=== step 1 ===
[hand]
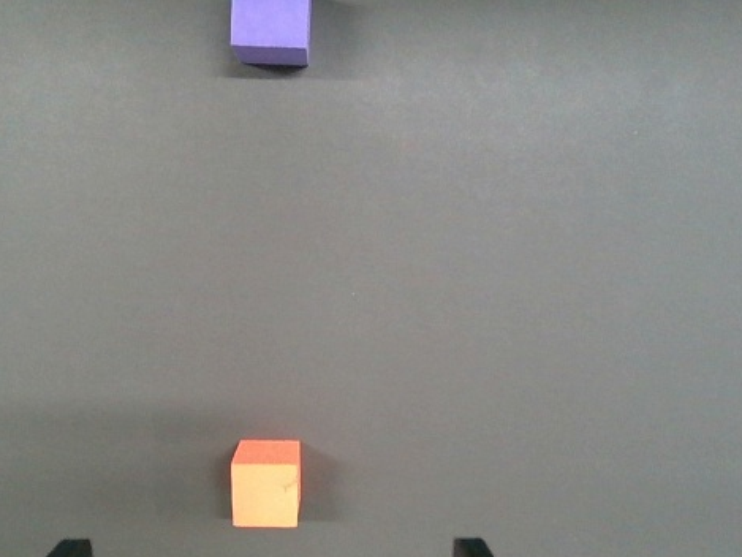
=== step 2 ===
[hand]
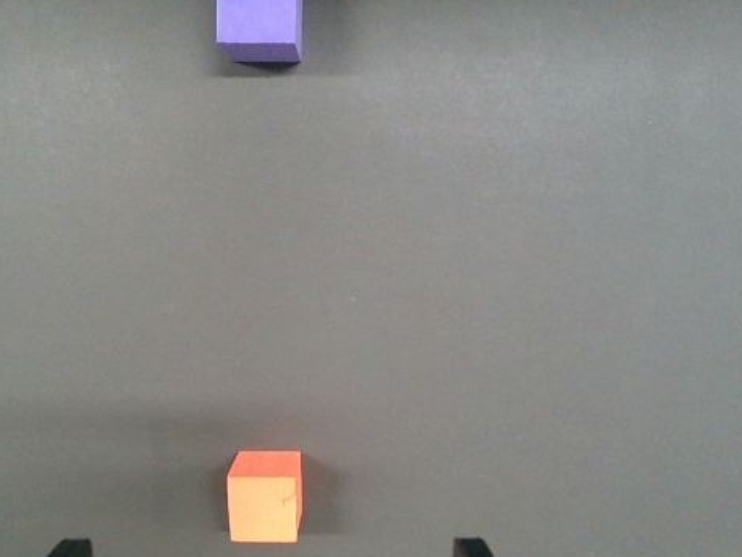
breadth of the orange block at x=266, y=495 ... 0.067 m
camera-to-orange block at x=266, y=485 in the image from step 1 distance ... 0.559 m
